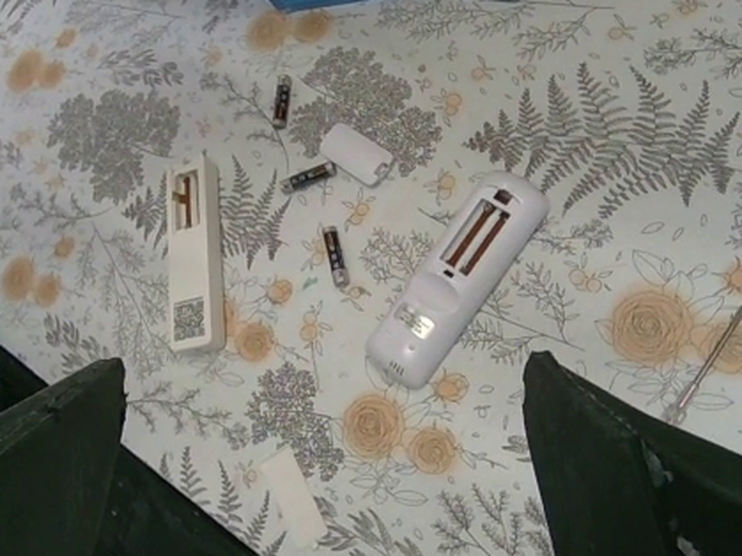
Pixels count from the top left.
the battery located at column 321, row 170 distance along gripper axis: 11.7 in
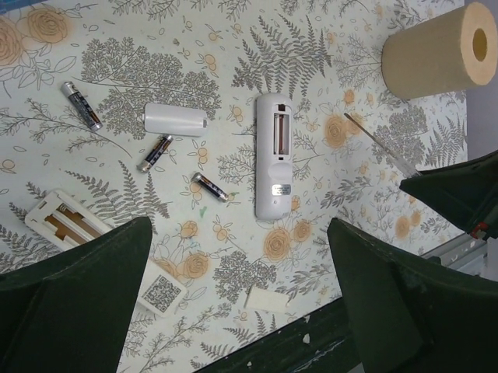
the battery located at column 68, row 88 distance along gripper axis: 5.4 in
